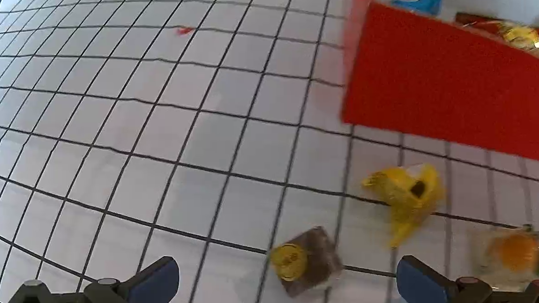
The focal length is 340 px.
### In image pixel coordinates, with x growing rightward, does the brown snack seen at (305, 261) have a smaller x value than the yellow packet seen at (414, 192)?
yes

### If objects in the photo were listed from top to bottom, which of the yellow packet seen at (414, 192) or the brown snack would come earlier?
the yellow packet

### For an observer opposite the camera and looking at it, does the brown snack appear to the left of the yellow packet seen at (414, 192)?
no

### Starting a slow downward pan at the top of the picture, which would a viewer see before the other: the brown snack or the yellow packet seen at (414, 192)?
the yellow packet

